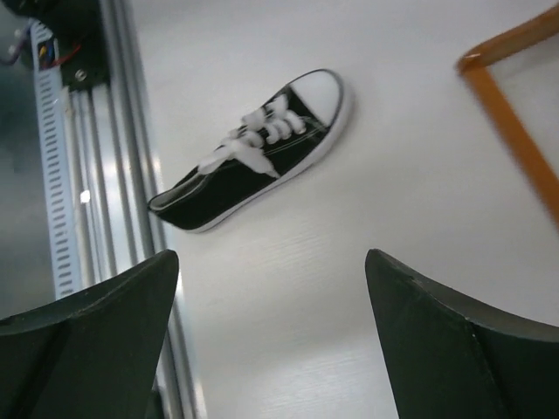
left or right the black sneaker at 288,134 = Right.
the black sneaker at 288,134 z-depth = 0.368 meters.
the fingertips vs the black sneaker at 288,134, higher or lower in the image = Lower.
